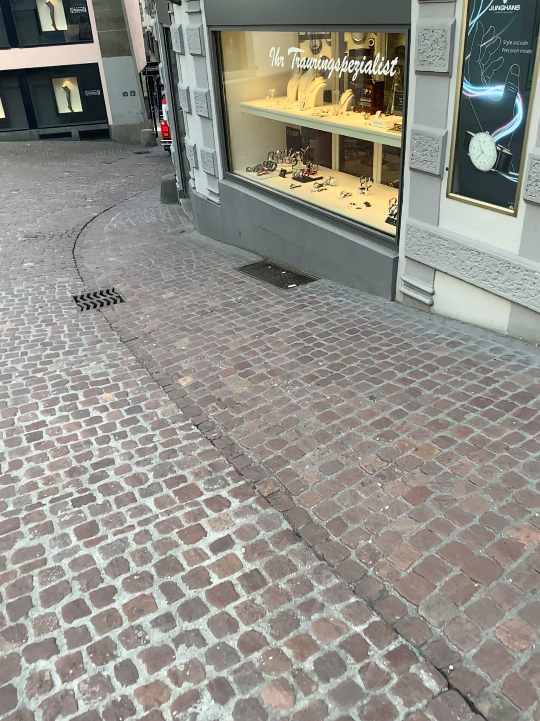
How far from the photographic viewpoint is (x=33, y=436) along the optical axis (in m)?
3.03

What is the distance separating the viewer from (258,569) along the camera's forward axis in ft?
6.85

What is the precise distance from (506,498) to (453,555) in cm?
34

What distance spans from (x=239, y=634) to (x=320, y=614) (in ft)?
0.86

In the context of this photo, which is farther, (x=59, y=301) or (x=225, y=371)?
(x=59, y=301)

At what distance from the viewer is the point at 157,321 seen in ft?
14.5

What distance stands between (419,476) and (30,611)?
1.50 meters

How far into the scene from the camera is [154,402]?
10.8ft

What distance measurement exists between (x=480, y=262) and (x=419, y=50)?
1.22m

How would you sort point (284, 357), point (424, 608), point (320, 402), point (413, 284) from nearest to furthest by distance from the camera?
point (424, 608) → point (320, 402) → point (284, 357) → point (413, 284)

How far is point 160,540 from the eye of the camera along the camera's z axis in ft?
7.37

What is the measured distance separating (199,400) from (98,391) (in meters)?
0.63

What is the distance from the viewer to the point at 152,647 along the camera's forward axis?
1.81 meters

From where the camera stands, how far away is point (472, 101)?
3.18 meters

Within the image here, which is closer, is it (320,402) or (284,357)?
(320,402)

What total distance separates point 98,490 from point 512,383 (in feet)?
6.53

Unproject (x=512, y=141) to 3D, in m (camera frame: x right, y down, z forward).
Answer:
(1.22, -1.06, 3.03)

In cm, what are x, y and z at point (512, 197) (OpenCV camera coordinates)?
(126, -81, 312)

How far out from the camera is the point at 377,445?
8.76ft

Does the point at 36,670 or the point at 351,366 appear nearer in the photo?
the point at 36,670

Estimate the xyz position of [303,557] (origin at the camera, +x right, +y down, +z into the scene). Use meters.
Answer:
(0.12, 0.72, 2.13)

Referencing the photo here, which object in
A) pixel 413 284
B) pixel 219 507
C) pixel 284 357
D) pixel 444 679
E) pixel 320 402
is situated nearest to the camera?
pixel 444 679

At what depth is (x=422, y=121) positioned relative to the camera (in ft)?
11.4
